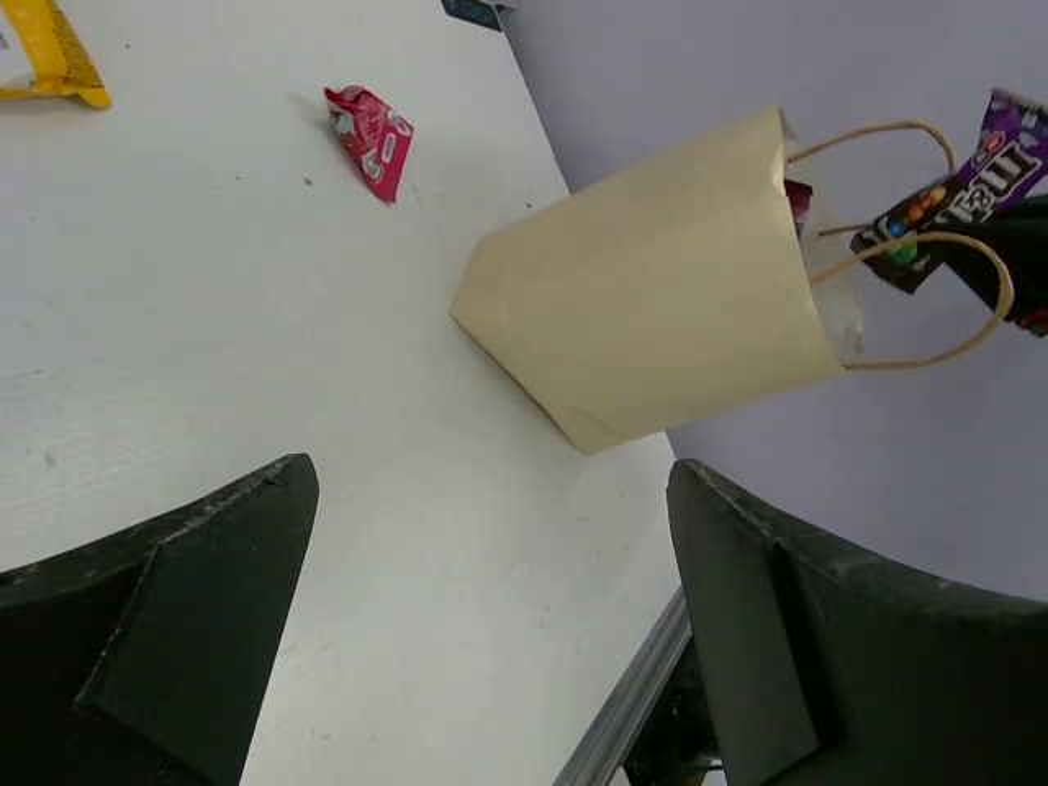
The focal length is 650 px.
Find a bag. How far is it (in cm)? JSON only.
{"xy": [649, 303], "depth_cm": 45.1}
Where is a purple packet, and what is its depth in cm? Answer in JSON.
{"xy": [1006, 167], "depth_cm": 37.2}
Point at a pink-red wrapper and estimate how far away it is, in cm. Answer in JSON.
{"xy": [372, 131], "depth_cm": 48.4}
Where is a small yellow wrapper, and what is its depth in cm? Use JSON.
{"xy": [45, 61], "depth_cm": 31.5}
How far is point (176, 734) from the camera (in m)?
0.089
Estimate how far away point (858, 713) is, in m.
0.067
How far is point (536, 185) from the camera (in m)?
0.708
